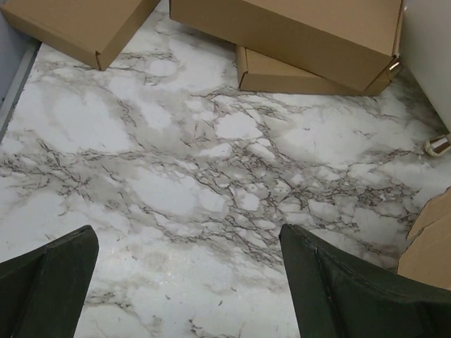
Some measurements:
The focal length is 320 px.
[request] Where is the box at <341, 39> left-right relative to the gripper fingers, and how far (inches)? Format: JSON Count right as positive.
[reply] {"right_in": 6.3}
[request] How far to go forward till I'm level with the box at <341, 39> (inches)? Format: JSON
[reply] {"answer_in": 10.4}
